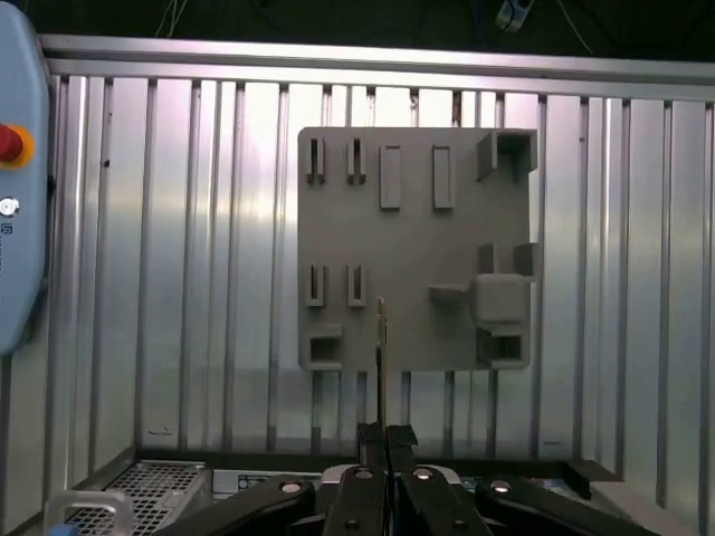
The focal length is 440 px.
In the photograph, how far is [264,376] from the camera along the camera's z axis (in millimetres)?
396

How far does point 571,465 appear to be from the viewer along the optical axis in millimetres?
373

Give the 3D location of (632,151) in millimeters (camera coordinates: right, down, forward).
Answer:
(258, -115, 407)

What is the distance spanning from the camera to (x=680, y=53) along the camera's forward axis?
1.27 metres

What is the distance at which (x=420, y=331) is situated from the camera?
393 mm

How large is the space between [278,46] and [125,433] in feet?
1.23

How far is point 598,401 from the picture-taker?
40.0 centimetres

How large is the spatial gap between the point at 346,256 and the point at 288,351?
0.10 meters

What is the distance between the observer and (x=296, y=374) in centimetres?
39.7

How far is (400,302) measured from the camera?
0.39 meters

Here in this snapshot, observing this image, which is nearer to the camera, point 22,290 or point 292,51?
point 22,290

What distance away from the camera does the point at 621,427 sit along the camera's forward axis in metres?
0.40

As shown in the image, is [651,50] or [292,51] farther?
[651,50]

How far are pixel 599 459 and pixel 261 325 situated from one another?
1.081 ft

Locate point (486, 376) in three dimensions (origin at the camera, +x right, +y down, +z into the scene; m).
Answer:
(0.118, 0.093, 0.400)

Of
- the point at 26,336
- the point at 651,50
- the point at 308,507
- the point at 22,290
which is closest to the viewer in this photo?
the point at 308,507

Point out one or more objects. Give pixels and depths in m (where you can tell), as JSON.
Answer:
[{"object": "grey-blue pendant", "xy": [17, 180], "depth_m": 0.361}, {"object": "plate", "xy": [413, 247], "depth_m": 0.394}, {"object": "ram", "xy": [380, 347]}]

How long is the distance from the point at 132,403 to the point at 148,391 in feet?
0.06
